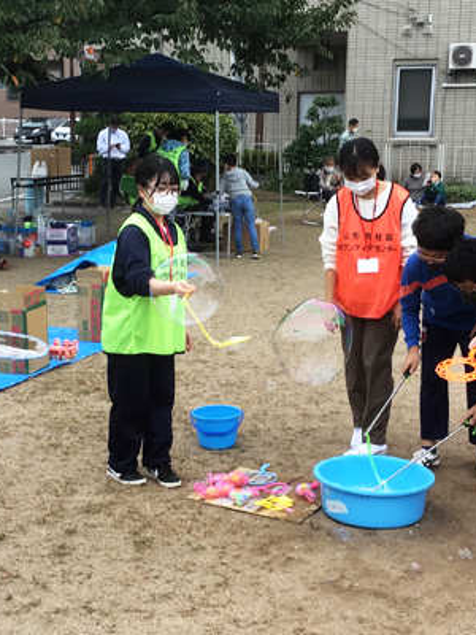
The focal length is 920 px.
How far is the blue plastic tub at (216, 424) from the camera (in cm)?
542.2
